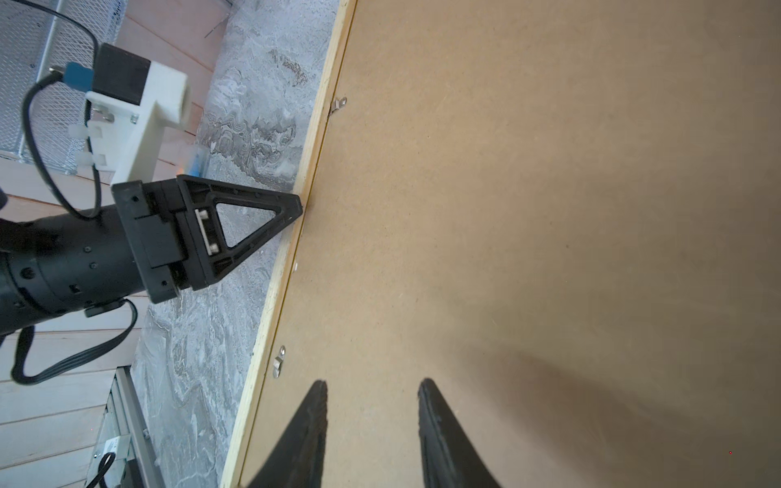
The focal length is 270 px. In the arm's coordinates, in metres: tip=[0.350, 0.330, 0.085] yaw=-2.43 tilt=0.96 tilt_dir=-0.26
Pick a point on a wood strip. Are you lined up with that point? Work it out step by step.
Wood strip: pixel (283, 265)
Where the gripper would land if it went straight down: (447, 369)
Error right in the image ≈ -0.151 m
Error up in the image ≈ 0.071 m
Image right, in the arm's axes = (cos(yaw), sin(yaw)) = (cos(-2.43), sin(-2.43)) = (-0.757, -0.653)
Image up, in the arm's axes = (-sin(yaw), cos(yaw)) = (0.653, -0.757)
Move = error right × image right + error up × image up = -0.151 × (-0.757, -0.653) + 0.071 × (0.653, -0.757) = (0.161, 0.045) m
Target = tip + move = (0.350, 0.330) + (0.161, 0.045) = (0.511, 0.375) m
Distance to move = √(0.161² + 0.045²) = 0.167 m
Lined up (within 0.02 m)? 0.167 ≥ 0.02, so no
